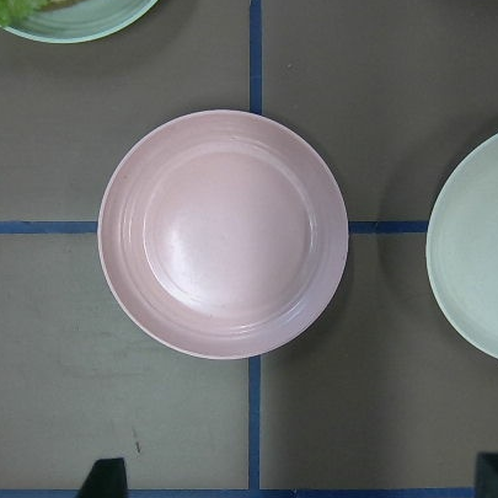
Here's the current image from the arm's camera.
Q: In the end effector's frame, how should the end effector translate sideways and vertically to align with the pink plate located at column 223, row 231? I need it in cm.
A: Left: 4.0 centimeters, then up: 4.8 centimeters.
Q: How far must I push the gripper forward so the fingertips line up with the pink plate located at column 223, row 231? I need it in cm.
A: Approximately 32.8 centimeters.
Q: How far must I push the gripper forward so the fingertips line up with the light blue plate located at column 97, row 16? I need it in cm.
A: Approximately 31.6 centimeters.
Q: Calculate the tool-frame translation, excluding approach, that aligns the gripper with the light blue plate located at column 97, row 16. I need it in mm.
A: Left: 138 millimeters, then up: 219 millimeters.
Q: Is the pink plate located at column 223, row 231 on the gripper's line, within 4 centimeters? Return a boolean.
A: False
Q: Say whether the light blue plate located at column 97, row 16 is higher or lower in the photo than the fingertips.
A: Higher.
